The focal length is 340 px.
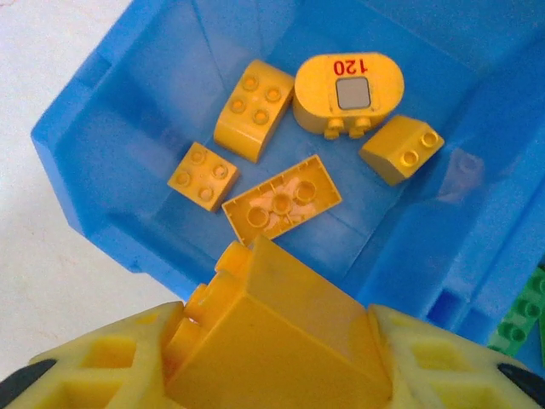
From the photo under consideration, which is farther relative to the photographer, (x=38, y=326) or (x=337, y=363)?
(x=38, y=326)

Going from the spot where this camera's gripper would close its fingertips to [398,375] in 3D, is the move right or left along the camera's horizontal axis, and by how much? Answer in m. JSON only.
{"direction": "right", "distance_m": 0.022}

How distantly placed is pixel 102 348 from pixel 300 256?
15.5 cm

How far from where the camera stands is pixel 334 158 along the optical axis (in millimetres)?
219

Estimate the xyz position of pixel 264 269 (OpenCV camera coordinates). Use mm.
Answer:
(-2, 16, 81)

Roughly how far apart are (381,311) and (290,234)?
131 millimetres

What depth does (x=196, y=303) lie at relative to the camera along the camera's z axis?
0.08 meters

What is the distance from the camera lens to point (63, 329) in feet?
0.71

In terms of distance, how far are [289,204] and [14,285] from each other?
0.19 meters

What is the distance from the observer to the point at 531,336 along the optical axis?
0.20 meters

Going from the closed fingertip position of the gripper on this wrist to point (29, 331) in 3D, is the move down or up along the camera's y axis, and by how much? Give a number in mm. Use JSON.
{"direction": "down", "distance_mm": 49}

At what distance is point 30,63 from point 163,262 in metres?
0.19

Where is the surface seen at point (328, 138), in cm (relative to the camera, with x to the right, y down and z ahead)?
(3.7, -4.2, 21.3)

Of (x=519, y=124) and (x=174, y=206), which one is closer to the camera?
(x=519, y=124)

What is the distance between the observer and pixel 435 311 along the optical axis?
0.11 meters

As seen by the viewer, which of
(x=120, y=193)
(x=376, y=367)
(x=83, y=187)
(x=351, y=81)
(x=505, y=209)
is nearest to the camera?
(x=376, y=367)

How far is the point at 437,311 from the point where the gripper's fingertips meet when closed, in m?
0.06

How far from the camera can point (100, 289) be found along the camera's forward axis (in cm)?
21.8

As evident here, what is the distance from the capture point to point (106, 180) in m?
0.15

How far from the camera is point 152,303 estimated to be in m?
0.22

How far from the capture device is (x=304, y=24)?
0.23 meters

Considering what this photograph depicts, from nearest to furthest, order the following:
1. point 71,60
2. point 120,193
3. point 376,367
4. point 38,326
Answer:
1. point 376,367
2. point 120,193
3. point 38,326
4. point 71,60

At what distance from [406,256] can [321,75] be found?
0.363 ft

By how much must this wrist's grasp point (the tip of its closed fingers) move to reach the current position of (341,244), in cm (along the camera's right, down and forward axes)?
(4.4, -0.8, 11.9)

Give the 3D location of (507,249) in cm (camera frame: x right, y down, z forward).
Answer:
(7.5, 1.4, 10.5)

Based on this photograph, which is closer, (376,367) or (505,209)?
(376,367)

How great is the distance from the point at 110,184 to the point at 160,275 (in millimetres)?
49
